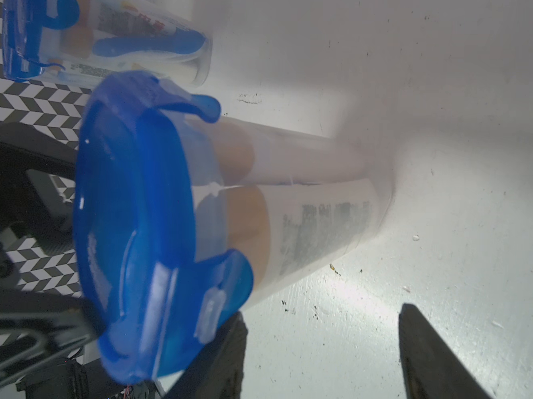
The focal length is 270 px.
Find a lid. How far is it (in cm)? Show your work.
Position in the image: (163, 293)
Endpoints: (126, 72), (183, 368)
Span in pixels = √((183 − 126)² + (368 − 72)²) = 301 px
Physical span ≈ 7.9 cm
Depth = focal length × physical span ÷ span in pixels = 270 × 7.9 ÷ 301 = 7.1 cm
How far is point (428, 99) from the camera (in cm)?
16.3
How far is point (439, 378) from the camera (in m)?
0.06
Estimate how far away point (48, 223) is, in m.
0.14
